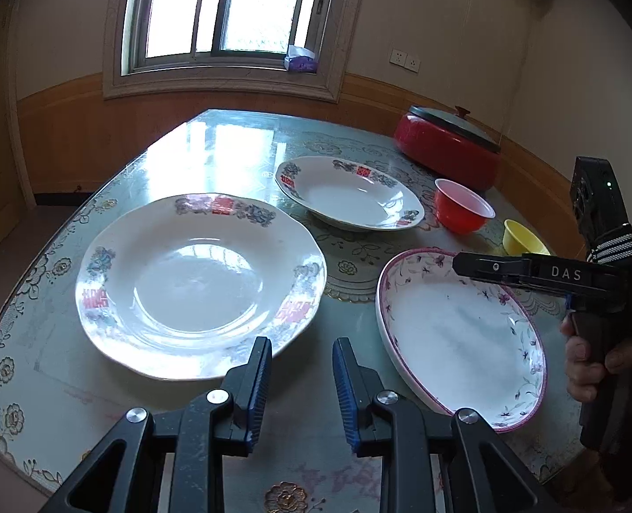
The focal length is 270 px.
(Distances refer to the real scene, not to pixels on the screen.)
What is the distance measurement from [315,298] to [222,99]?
1.43 meters

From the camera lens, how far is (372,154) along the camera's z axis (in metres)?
0.62

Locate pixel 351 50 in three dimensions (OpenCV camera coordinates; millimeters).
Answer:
(205, -1077, 1107)

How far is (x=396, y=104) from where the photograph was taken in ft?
4.25

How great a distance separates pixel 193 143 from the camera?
473mm

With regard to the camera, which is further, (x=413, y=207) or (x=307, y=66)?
(x=307, y=66)

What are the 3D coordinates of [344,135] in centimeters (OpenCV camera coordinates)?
(8.5, -34.3, 71.4)

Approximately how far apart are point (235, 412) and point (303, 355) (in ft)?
0.41

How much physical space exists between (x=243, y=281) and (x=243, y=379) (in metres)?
0.14

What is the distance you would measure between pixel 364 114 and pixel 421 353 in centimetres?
143.0

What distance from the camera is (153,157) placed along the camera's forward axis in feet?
1.34

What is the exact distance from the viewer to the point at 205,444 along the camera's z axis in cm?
5.2

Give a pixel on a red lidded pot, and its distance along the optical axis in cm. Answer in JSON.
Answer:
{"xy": [449, 149], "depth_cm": 58.8}

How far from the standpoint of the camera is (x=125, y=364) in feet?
0.37

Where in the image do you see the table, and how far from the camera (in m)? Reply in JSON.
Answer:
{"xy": [214, 142], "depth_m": 0.489}

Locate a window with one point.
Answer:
(227, 9)

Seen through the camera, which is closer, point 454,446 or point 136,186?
point 454,446

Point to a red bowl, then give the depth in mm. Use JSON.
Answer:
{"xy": [462, 206], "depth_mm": 362}

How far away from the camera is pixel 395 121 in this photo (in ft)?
4.45

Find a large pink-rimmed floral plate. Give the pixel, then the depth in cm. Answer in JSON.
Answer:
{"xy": [457, 332], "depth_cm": 22.9}

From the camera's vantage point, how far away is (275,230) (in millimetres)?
250

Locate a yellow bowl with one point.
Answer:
(522, 237)
